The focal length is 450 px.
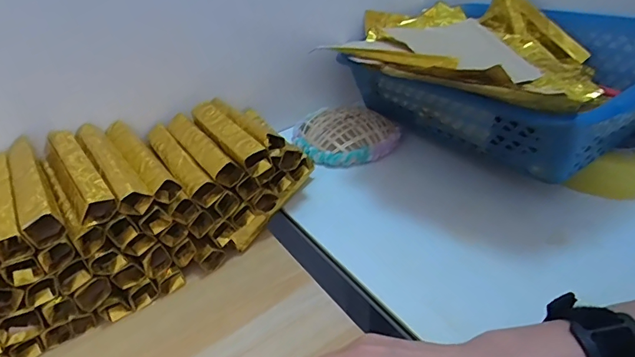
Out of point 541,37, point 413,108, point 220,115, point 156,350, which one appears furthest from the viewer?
point 541,37

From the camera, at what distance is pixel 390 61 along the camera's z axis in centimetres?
44.0

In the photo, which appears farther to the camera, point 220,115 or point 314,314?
point 220,115

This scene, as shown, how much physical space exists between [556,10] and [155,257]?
0.543 m

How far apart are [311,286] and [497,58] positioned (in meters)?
0.376

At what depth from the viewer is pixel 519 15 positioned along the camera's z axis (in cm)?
55.9

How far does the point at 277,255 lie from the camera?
41.5cm

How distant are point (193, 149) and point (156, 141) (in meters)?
0.054

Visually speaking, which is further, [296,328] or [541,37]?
[541,37]

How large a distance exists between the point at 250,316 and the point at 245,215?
96 mm

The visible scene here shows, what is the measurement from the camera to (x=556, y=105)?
1.066 feet

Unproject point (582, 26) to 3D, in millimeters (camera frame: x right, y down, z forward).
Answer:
(301, -172, 508)

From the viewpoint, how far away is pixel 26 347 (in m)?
0.347

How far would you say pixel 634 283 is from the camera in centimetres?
40.7

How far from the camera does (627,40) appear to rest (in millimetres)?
467

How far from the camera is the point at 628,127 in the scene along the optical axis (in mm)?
415

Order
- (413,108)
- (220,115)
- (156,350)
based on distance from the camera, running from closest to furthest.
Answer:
(156,350), (220,115), (413,108)

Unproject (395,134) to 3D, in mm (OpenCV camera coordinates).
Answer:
(92, -52, 527)

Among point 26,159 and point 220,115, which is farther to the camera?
point 220,115

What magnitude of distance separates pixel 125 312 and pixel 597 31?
55.1 centimetres

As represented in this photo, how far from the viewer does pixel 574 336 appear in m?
0.255

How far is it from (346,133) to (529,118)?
202mm

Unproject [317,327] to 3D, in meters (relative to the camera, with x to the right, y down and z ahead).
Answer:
(0.000, 0.117, 0.350)
